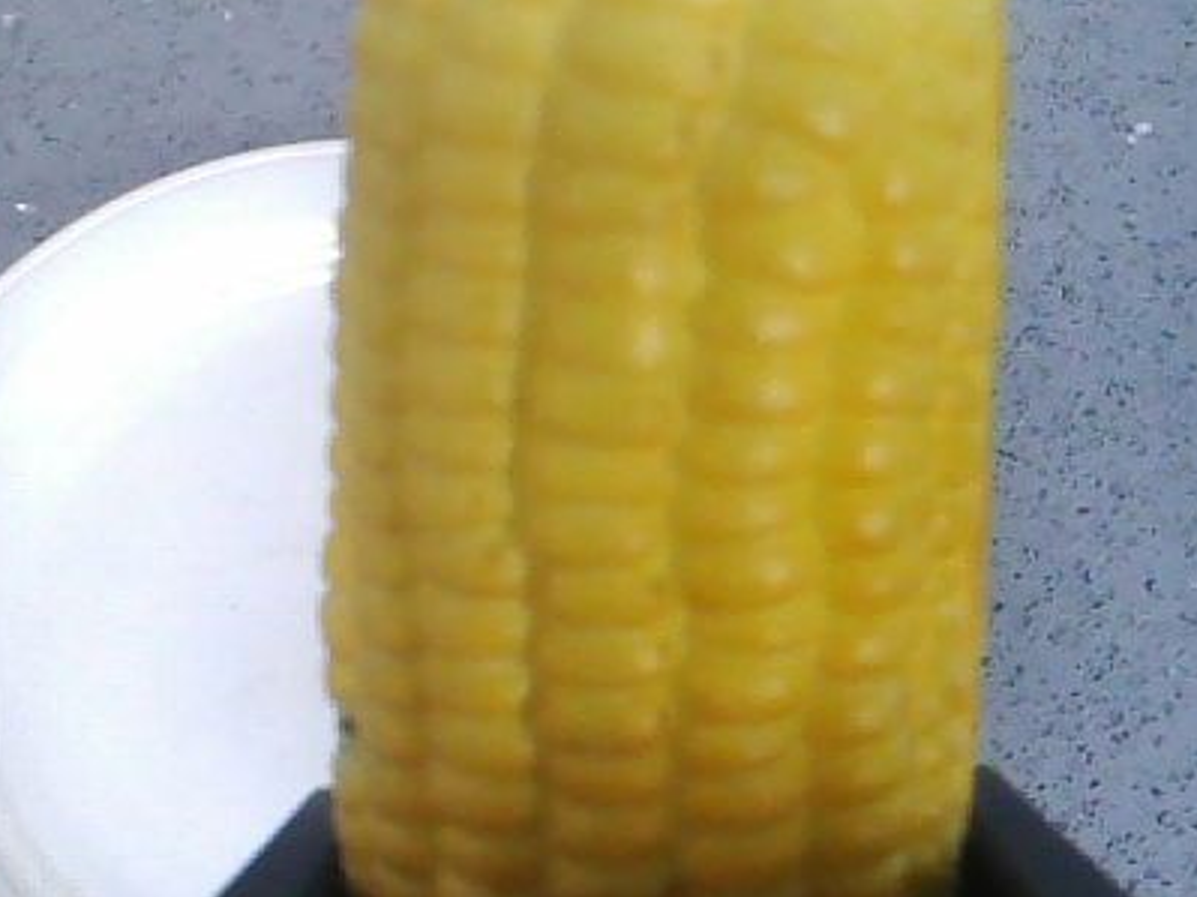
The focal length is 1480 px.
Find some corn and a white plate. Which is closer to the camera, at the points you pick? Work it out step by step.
Corn: at (670, 289), depth ~ 8.7 cm
White plate: at (76, 715), depth ~ 30.3 cm
Compare the depths: 8.7 < 30.3
Answer: corn
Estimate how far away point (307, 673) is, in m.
0.308
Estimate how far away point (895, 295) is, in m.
0.090
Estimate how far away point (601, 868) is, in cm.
9.3
